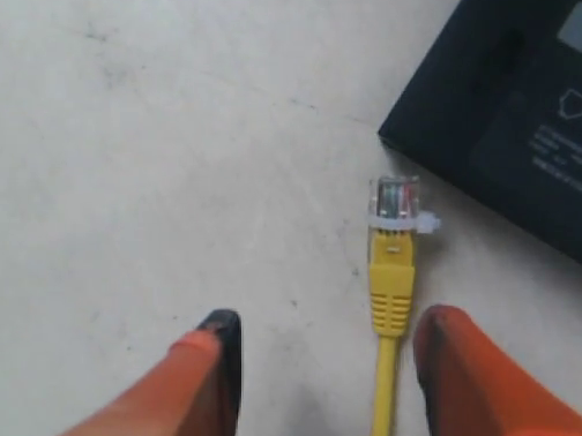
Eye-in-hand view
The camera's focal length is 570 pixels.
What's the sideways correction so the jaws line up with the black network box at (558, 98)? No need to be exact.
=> Right: 0.05 m
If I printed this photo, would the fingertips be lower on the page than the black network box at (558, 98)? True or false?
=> True
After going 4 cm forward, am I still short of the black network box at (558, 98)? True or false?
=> False
